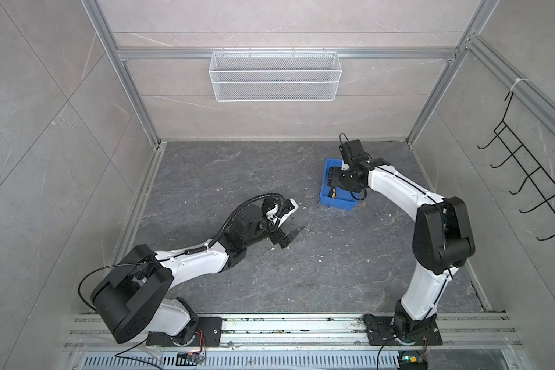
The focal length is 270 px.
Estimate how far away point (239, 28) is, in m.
0.891
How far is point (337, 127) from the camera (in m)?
1.213
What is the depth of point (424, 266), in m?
0.530
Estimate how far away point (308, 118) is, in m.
1.186
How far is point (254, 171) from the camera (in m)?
1.119
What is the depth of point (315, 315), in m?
0.787
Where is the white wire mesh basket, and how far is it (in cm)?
(232, 81), 95.9 cm
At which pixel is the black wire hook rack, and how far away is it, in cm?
(537, 187), 68.0 cm
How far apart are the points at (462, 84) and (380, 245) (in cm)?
64.5
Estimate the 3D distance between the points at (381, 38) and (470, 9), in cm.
27.2
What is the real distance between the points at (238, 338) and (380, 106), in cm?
99.2
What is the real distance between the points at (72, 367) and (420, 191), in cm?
96.8
